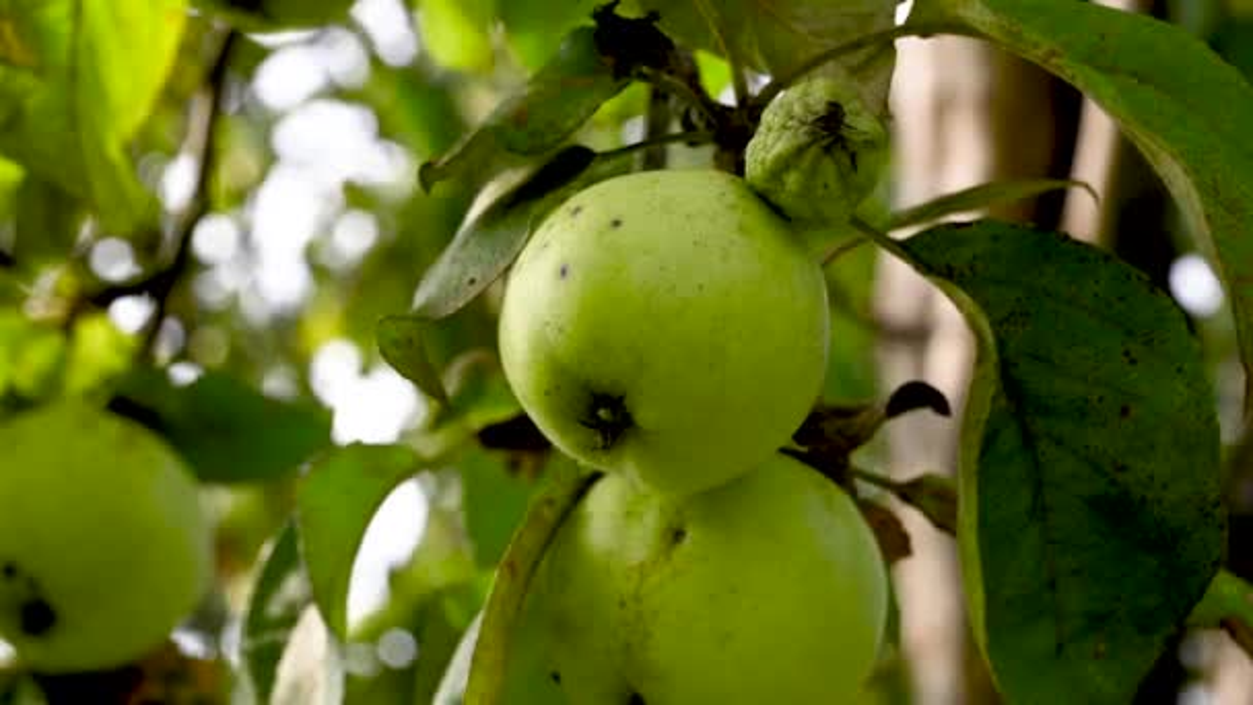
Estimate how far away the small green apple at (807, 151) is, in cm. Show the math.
Opposite edges: (816, 75), (816, 228)
Physical size ≈ 3.0 cm
Apparent size = 228 - 75 = 153 px
Focal length ≈ 5710 px
Distance from the camera = focal length * physical size / apparent size = 5710 * 3.0 / 153 = 112.0 cm
